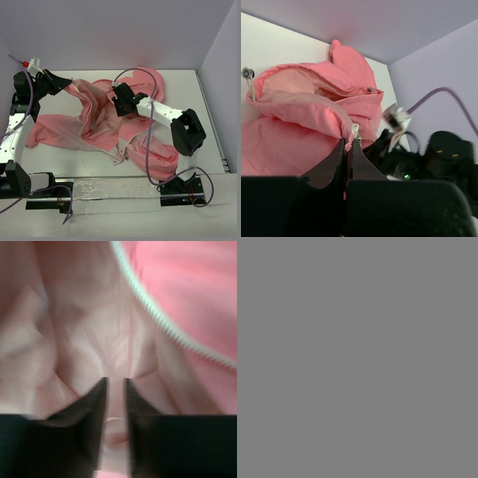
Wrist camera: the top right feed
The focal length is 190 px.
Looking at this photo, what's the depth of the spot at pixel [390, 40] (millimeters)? approximately 745 millimeters
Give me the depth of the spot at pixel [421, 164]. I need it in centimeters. approximately 29.2 centimeters
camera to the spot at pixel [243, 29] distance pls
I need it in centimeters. approximately 43.5 centimeters
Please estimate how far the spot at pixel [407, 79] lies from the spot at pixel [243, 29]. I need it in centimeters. approximately 70.3 centimeters
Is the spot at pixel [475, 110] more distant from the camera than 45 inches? nope
